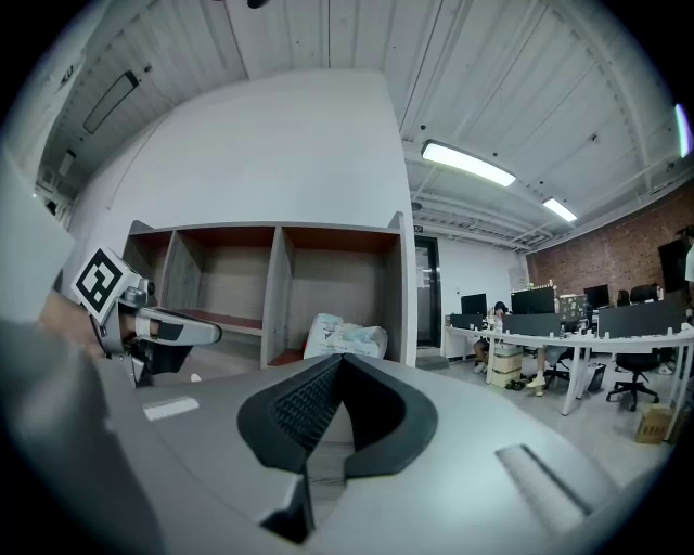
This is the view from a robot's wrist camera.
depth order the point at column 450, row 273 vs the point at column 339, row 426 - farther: The point at column 450, row 273
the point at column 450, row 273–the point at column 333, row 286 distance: 359.5cm
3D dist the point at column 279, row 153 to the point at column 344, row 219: 39.0cm
